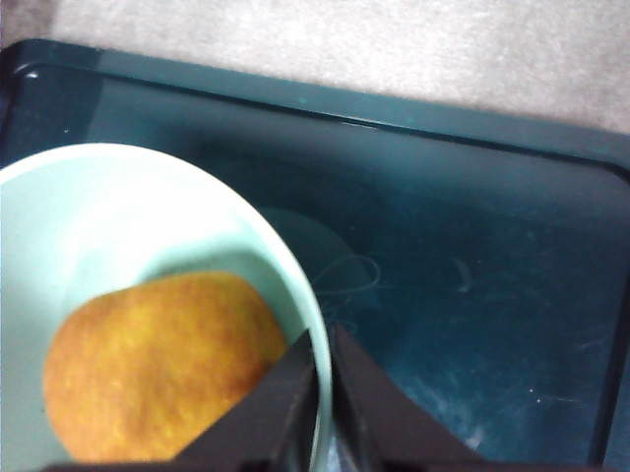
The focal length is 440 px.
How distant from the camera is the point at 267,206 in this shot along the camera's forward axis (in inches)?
6.32

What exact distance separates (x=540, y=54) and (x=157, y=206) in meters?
0.134

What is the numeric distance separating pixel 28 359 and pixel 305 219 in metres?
0.096

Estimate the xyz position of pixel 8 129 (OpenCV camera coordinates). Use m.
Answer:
(-0.131, -0.044, 0.185)

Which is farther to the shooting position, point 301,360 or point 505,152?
point 505,152

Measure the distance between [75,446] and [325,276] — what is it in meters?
0.086

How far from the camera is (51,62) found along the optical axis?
182mm

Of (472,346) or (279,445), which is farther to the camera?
(472,346)

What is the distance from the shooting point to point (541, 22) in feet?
0.494

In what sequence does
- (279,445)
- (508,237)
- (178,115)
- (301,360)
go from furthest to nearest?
(178,115)
(508,237)
(301,360)
(279,445)

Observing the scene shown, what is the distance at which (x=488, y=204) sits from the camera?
0.146m

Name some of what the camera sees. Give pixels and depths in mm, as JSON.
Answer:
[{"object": "orange-brown fruit", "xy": [157, 369], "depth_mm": 114}]

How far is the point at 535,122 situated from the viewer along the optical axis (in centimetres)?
14.2

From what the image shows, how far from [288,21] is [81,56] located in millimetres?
86

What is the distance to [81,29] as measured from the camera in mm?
185

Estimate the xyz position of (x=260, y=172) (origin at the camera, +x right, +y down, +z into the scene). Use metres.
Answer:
(-0.023, -0.023, 0.162)

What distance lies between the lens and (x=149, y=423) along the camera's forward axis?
0.352 ft

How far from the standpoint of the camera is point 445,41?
6.14 inches
